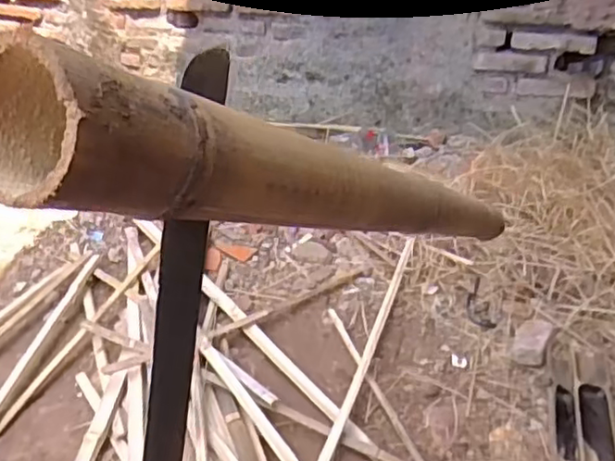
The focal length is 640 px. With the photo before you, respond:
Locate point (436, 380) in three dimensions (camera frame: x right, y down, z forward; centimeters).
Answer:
(24.8, 28.8, 125.0)

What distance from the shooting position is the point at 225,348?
4.168 feet

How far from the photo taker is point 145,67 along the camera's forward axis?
2.333 meters

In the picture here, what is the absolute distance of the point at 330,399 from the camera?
3.888 ft

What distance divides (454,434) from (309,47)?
1438 millimetres

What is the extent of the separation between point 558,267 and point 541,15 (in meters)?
0.894

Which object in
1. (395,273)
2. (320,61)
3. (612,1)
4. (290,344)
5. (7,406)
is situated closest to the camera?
(7,406)

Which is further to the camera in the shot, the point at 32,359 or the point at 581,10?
the point at 581,10

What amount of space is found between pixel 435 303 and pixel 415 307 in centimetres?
4.9

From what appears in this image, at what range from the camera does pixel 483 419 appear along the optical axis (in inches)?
45.28

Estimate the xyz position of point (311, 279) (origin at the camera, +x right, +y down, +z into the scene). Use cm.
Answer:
(0.9, 11.4, 149.9)

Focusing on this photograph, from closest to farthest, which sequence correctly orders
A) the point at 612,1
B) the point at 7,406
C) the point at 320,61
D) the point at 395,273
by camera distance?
1. the point at 7,406
2. the point at 395,273
3. the point at 612,1
4. the point at 320,61

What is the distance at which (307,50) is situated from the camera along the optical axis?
7.105 ft

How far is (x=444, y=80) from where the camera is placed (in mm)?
2042

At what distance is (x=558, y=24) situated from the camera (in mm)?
1942

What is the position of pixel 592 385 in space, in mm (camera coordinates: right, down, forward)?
(500, 273, 1160)

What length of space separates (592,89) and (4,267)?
1.728m

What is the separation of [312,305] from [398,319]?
18.8 cm

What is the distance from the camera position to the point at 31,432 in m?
1.095

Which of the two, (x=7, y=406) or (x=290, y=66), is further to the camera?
(x=290, y=66)

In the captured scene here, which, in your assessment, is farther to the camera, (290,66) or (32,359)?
(290,66)

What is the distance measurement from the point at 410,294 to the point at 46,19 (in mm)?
1832

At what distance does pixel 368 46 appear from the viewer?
2.077 meters
